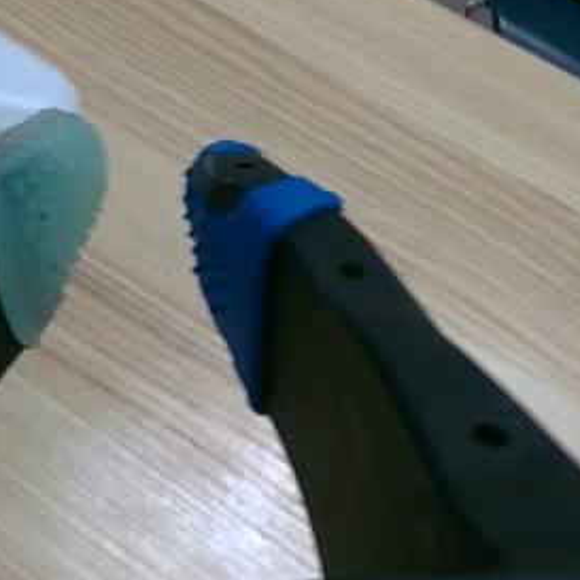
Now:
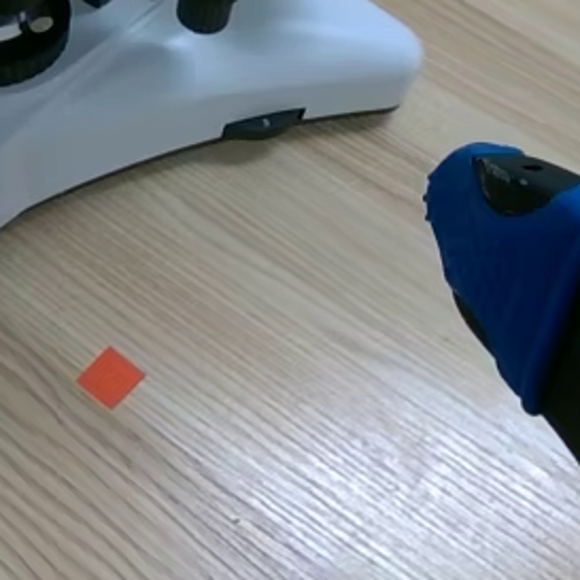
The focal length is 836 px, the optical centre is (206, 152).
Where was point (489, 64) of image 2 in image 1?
[231, 103]
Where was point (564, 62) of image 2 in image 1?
[345, 92]
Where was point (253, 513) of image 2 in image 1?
out of view
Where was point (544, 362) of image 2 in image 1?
on the gripper
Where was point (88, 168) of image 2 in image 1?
out of view
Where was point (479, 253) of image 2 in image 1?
on the gripper
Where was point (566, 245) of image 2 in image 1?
on the gripper
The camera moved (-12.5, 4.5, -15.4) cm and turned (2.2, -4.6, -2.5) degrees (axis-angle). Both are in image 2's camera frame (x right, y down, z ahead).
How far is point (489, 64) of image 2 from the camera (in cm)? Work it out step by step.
Match in image 1: (231, 103)
Lens distortion: small
Corrected for the turn = (231, 103) rotated by (-2.2, 4.6, 2.5) degrees = (300, 138)
Parallax in x = 300 − 489 = -189 px
Pixels from centre = 300 − 206 = 94 px
Depth = (focal length × move right − pixels from centre × move ahead) / parallax = (836 × (-12.5) − 94 × (-15.4)) / (-189) = (-10450 − (-1447.6)) / (-189) = -9002.4 / (-189) = 47.6 cm
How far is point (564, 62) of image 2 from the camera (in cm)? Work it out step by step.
Match in image 1: (345, 92)
Lens distortion: small
Corrected for the turn = (345, 92) rotated by (-2.2, 4.6, 2.5) degrees = (417, 131)
Parallax in x = 417 − 564 = -147 px
Pixels from centre = 417 − 206 = 211 px
Depth = (focal length × move right − pixels from centre × move ahead) / parallax = (836 × (-12.5) − 211 × (-15.4)) / (-147) = (-10450 − (-3249.4)) / (-147) = -7200.6 / (-147) = 49.0 cm
